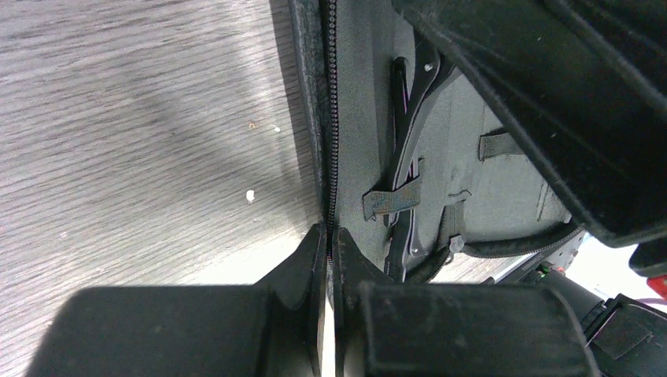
camera depth of the point at [200, 347]	30 millimeters
farther of the point at [190, 21] and the point at [327, 152]	The point at [327, 152]
the point at [317, 203] distance from the point at [510, 103]	97 millimeters
the point at [389, 72] vs the point at [510, 103] closest	The point at [510, 103]
nearer to lens (the point at [67, 298] / the point at [317, 203])	The point at [67, 298]
